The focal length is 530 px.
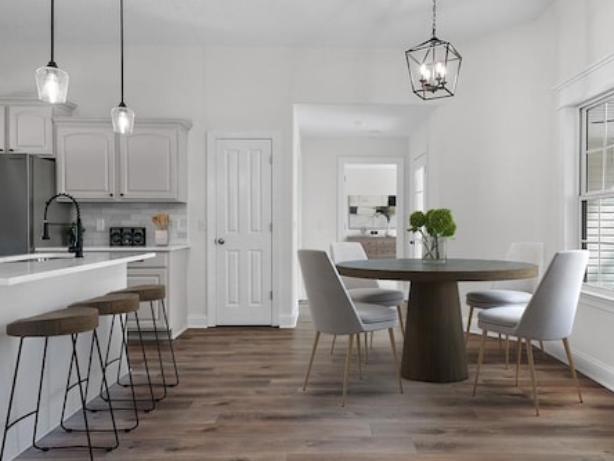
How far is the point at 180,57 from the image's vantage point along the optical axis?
5.37 m

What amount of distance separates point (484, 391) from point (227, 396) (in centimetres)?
159

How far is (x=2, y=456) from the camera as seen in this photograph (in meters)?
2.31

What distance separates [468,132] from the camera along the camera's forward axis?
5.08 metres

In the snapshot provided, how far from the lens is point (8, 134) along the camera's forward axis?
4925 mm

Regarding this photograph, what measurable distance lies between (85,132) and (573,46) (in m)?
4.26

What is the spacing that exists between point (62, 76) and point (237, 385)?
2089mm

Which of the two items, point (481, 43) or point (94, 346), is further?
point (481, 43)

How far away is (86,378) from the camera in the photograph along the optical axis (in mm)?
3101

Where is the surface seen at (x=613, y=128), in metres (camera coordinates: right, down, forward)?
(2.12, -0.71, 3.53)

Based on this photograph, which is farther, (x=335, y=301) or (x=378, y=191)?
(x=378, y=191)

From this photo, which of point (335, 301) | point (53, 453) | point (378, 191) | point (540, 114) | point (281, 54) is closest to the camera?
point (53, 453)

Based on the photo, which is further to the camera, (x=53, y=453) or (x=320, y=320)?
(x=320, y=320)

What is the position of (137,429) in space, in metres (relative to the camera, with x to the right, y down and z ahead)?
(-0.86, 1.02, 2.79)

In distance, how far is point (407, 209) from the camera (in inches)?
303

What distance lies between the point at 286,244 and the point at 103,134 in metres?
2.02

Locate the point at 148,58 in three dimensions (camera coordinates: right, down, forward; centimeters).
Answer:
(-159, -173, 537)

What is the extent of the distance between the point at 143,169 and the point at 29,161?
3.04 feet

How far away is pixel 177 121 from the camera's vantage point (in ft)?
16.5

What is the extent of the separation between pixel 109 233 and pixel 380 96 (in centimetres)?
301

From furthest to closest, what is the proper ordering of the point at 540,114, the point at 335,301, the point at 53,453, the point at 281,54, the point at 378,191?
1. the point at 378,191
2. the point at 281,54
3. the point at 540,114
4. the point at 335,301
5. the point at 53,453

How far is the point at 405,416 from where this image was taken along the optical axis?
2874 mm

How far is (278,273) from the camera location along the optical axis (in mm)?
5430
